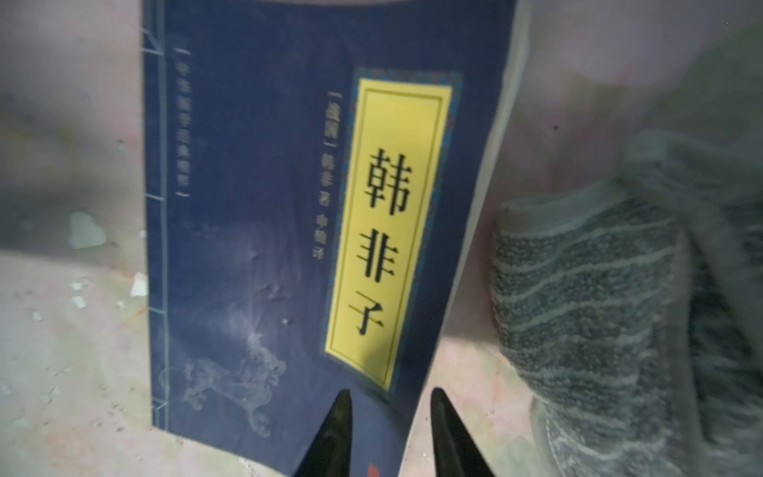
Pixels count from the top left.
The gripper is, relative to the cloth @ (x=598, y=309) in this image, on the left.
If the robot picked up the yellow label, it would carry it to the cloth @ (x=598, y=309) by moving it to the right in the frame.
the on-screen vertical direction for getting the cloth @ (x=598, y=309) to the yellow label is up
